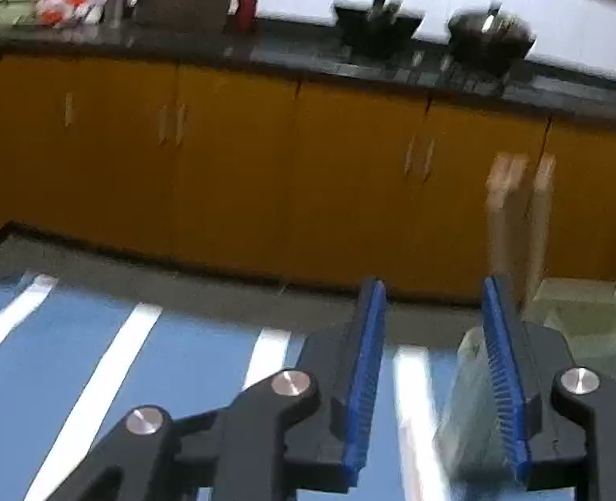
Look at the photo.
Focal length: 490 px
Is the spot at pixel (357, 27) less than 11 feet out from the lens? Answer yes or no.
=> Yes.
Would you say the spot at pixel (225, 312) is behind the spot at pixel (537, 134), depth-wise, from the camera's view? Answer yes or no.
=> Yes.
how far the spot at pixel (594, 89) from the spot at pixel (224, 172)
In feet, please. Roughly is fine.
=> 5 feet.
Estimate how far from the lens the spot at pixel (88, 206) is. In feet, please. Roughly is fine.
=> 5 feet.
